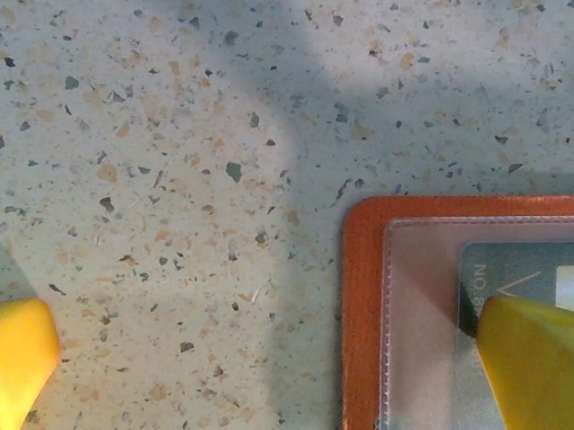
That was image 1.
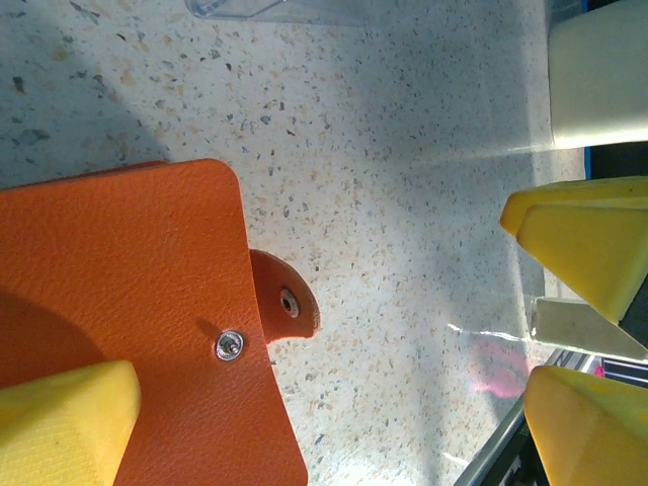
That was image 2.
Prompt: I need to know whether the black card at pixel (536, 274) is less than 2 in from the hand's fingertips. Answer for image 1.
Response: no

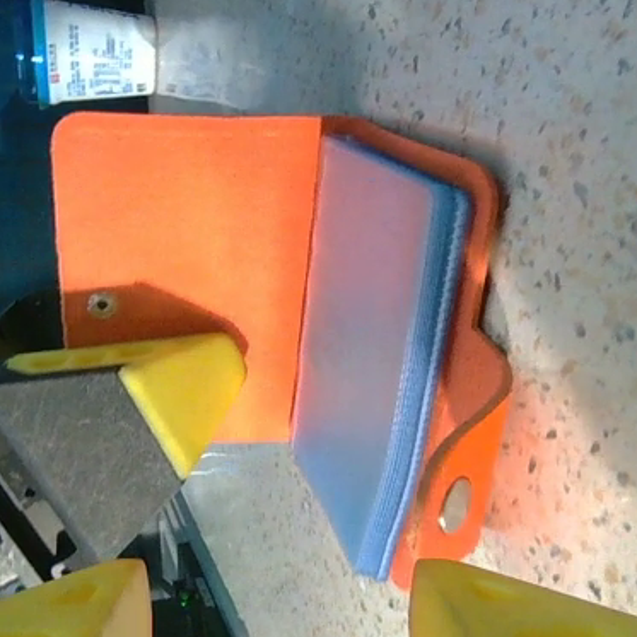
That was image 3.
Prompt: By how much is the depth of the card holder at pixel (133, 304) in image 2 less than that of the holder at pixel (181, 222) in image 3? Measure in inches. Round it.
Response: 3 in

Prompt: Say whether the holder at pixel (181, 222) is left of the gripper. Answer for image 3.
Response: yes

